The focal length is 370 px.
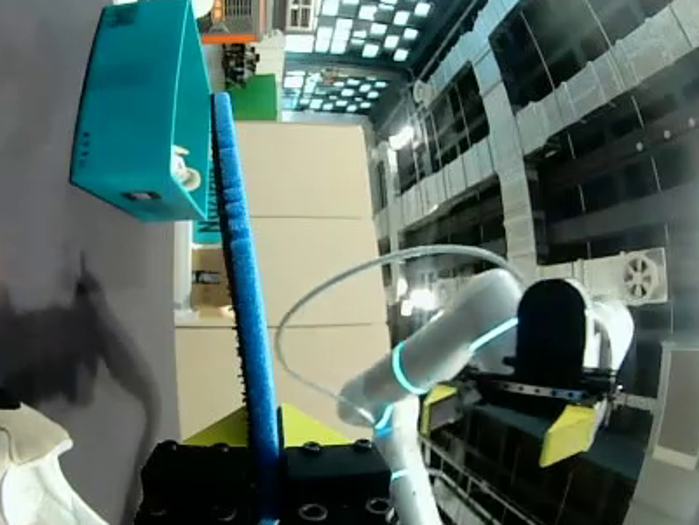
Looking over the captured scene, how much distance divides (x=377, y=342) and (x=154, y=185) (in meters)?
2.15

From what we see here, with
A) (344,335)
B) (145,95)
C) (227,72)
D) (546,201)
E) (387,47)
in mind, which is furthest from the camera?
(387,47)

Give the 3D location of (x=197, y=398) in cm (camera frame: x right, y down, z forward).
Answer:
(-90.3, 84.8, 201.9)

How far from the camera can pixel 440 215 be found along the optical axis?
7.53m

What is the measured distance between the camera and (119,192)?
44.0 centimetres

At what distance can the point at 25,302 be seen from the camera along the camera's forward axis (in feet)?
0.86

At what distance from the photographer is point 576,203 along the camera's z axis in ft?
15.27

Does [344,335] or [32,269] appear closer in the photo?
[32,269]

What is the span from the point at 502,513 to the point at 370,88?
9.35 meters

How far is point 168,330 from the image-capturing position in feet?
3.01

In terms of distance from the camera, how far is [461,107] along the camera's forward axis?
678.6cm

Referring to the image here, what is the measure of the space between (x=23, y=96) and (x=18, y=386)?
29.7 centimetres

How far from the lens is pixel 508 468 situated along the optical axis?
210.10 inches

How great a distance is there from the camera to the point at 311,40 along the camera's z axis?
274.86 inches

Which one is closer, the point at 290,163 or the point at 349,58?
the point at 290,163

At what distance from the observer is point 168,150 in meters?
0.39

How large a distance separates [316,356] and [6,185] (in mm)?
2204

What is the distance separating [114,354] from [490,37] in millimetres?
7326

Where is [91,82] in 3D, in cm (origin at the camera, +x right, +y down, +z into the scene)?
(-33.4, -25.1, 36.5)

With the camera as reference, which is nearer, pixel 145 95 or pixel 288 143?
pixel 145 95

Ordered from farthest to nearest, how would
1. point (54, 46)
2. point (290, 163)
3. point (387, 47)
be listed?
point (387, 47) > point (290, 163) > point (54, 46)

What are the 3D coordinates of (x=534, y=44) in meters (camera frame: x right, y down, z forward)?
(3.330, -3.550, 4.860)

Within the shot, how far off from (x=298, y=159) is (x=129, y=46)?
2379 mm
